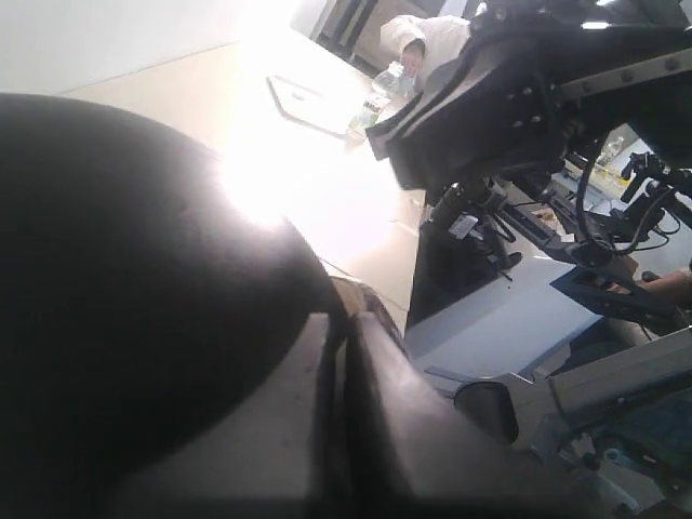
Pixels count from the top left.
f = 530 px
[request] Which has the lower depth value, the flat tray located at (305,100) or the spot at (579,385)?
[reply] spot at (579,385)
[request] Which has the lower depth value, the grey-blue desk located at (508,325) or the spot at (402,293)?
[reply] spot at (402,293)
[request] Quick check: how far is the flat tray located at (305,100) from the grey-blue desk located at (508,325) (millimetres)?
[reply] 792
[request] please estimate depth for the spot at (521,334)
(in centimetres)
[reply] 134.2
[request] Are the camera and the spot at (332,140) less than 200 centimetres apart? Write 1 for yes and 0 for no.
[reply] 1
